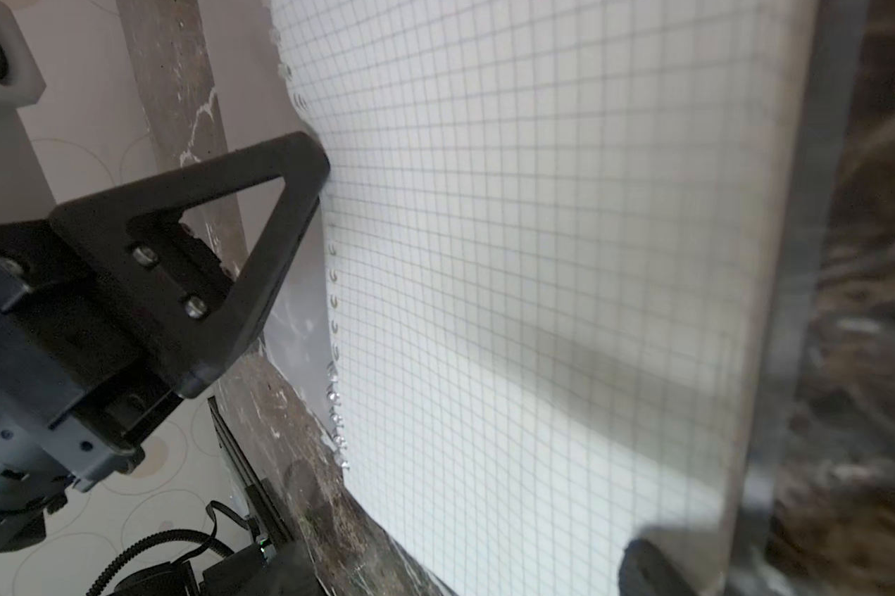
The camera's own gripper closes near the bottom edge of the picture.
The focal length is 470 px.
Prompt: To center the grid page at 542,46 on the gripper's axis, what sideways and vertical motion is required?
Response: 0.013 m right, 0.087 m up

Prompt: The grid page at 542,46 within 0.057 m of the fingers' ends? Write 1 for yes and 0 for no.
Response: 0

